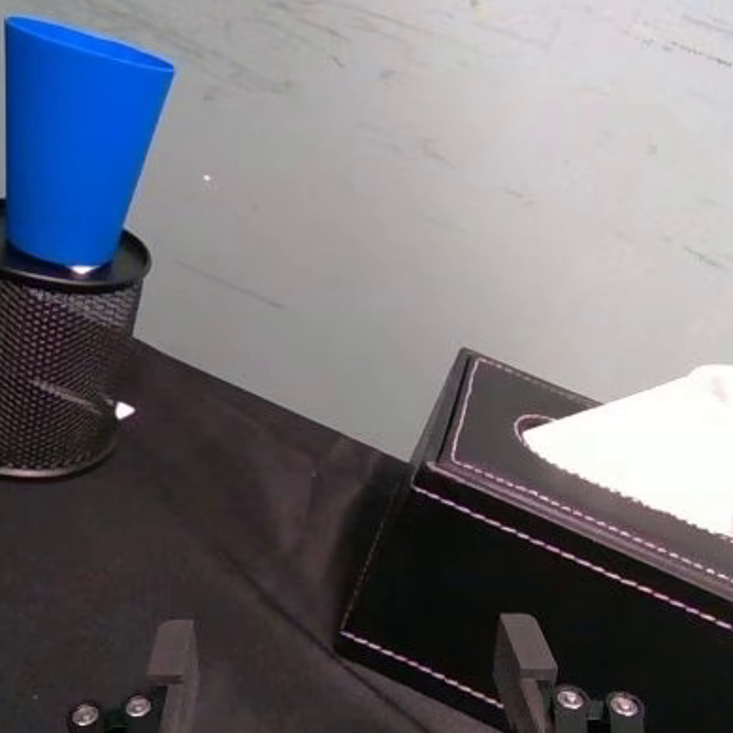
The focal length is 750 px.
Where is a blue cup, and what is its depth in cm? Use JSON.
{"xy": [87, 95], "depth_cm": 25.7}
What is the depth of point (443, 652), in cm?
28.0
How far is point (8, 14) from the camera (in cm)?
70.0
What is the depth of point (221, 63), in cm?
64.7
